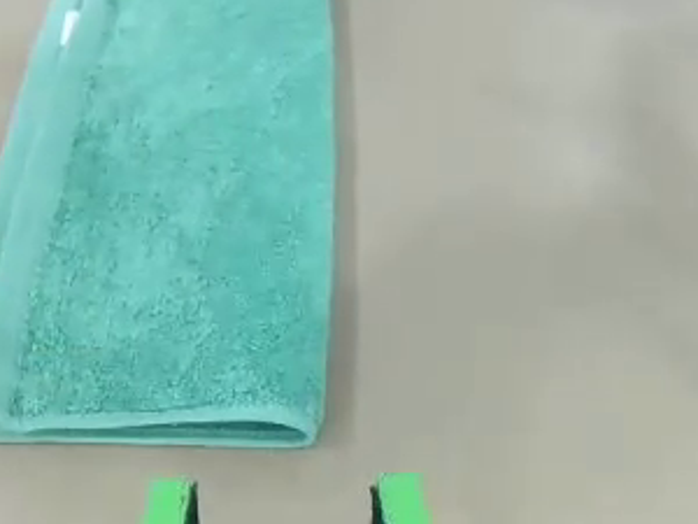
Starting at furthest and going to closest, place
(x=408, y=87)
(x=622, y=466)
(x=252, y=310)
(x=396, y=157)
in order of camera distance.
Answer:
(x=408, y=87) → (x=396, y=157) → (x=252, y=310) → (x=622, y=466)

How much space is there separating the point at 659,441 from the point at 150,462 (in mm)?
224

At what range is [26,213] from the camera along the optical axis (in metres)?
0.418

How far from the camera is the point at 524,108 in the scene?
46.5 centimetres

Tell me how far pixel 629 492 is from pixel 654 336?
80mm

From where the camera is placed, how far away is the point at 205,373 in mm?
365

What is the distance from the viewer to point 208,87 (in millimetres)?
472

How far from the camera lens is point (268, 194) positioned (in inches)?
16.72

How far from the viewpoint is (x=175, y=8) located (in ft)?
1.682

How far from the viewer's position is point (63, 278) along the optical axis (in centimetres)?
39.8

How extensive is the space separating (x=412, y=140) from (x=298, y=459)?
187 mm

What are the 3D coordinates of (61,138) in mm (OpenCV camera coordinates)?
(-159, -70, 448)

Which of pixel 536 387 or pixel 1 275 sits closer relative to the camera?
pixel 536 387

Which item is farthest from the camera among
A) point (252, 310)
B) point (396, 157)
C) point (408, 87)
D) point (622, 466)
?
point (408, 87)

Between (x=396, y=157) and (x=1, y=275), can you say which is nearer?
(x=1, y=275)

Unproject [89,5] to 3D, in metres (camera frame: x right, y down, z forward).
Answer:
(-0.164, -0.166, 0.508)

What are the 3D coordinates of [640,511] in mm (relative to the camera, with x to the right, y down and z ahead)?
(126, 104, 335)

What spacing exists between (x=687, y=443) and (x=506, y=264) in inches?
4.78

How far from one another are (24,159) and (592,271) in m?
0.307

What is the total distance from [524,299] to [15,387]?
0.241 meters

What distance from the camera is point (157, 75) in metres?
0.478

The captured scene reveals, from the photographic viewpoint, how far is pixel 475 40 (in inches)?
19.54

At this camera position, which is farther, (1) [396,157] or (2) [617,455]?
(1) [396,157]
